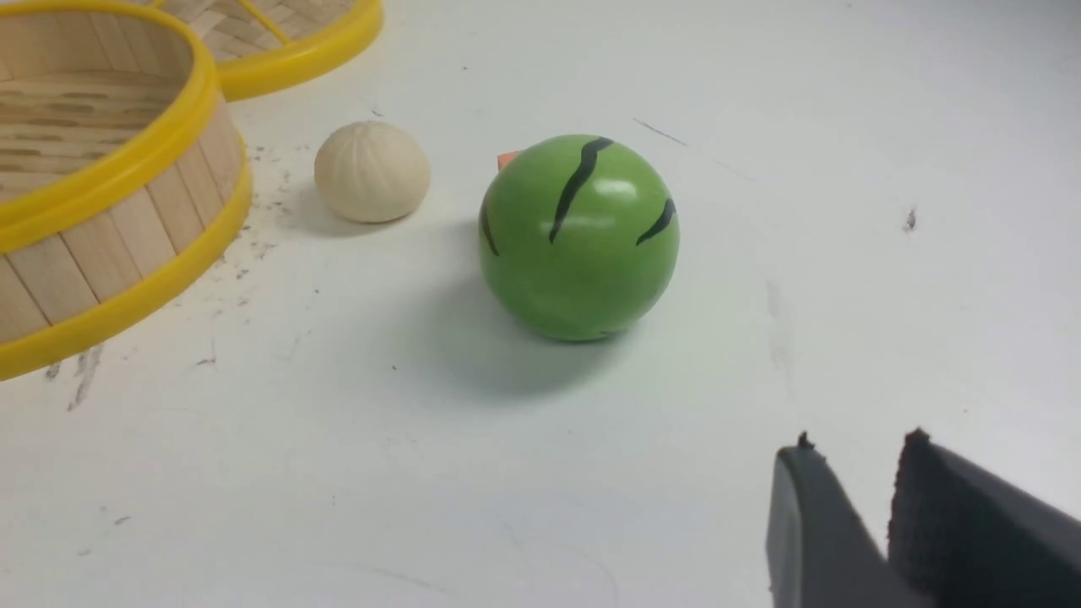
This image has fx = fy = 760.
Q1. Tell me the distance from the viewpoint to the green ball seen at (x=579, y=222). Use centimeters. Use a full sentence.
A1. From where the picture was taken, the green ball seen at (x=579, y=222) is about 25.6 centimeters away.

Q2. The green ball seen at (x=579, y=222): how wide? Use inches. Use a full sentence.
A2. The breadth of the green ball seen at (x=579, y=222) is about 2.8 inches.

